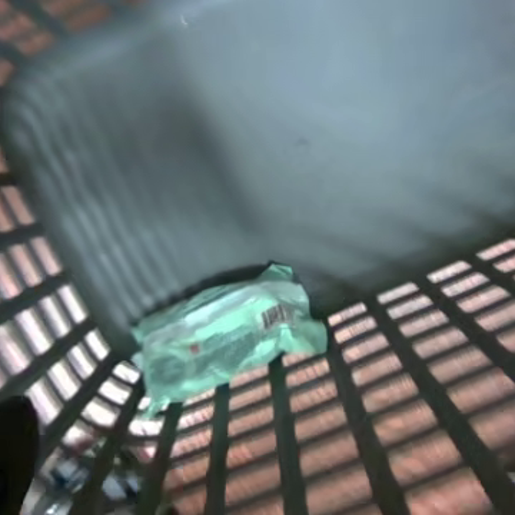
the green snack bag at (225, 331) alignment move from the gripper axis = 32 mm left, 95 mm down
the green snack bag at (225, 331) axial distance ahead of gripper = 169 mm
